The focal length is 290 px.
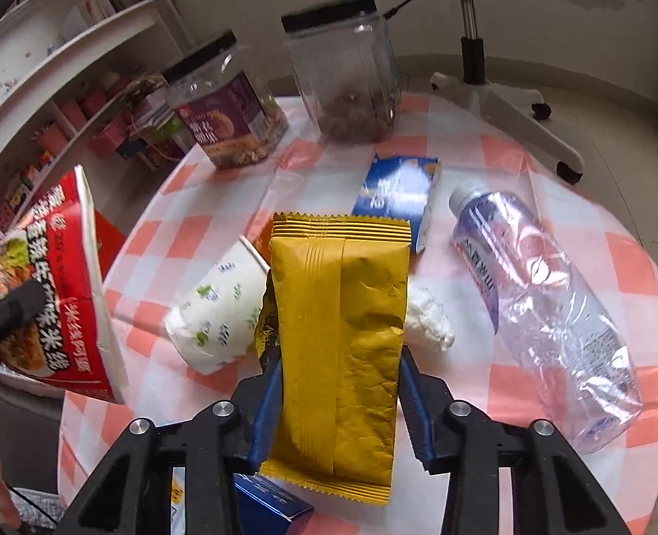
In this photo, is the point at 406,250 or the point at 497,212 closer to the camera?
the point at 406,250

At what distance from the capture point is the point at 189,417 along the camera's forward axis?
18.6cm

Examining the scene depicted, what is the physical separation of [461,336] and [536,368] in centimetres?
5.2

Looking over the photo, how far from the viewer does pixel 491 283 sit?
0.136 meters

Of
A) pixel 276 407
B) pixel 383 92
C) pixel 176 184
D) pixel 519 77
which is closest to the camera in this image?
pixel 276 407

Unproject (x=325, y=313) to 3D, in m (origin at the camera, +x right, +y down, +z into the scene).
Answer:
(-0.002, 0.017, 0.108)

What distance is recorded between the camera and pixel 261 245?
22.8 centimetres

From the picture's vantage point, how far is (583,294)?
107 millimetres

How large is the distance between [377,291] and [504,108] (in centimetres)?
62.9

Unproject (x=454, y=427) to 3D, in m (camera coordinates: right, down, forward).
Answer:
(0.035, 0.045, 0.067)

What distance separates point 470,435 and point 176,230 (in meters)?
0.358

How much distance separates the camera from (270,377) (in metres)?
0.097

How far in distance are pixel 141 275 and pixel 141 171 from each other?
1.255 metres

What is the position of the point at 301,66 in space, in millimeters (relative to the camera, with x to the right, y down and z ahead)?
(-30, -196, 232)

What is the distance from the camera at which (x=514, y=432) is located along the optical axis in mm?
63

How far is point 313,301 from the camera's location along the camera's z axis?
10.8 cm

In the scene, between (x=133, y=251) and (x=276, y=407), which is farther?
(x=133, y=251)

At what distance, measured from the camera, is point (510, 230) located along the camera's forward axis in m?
0.137

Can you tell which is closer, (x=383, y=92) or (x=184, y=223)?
(x=383, y=92)

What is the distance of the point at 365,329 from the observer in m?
0.107

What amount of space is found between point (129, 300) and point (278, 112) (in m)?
0.302

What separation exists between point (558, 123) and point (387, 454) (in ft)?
3.158

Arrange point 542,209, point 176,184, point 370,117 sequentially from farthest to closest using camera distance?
point 176,184
point 370,117
point 542,209
